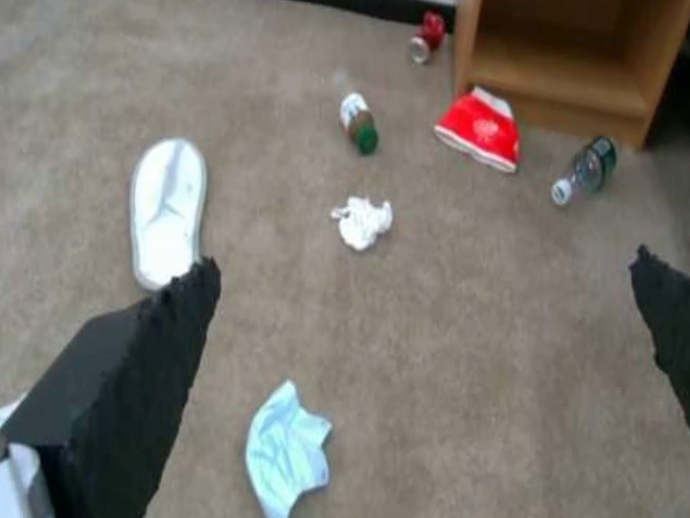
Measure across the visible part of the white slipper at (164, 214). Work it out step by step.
Real size ≈ 10.0 cm
Edge pixels: (130, 214), (202, 214)
Size in the image = 202 - 130 = 72 px
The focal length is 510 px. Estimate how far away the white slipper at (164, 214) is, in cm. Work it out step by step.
Depth = focal length · real size / size in the image = 510 · 10.0 / 72 = 70.8 cm
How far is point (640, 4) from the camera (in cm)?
108.7
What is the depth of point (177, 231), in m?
0.723
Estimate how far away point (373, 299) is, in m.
0.727
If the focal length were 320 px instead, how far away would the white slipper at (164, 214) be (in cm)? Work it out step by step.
Depth = focal length · real size / size in the image = 320 · 10.0 / 72 = 44.4 cm
